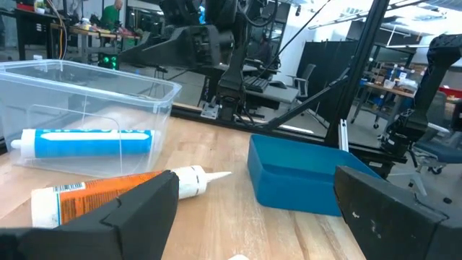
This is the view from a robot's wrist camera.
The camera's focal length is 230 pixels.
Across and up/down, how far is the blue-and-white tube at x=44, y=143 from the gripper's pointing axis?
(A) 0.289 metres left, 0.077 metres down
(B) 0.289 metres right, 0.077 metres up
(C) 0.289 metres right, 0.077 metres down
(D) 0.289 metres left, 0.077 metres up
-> A
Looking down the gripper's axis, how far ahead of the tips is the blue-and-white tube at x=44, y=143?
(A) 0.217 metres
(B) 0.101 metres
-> A
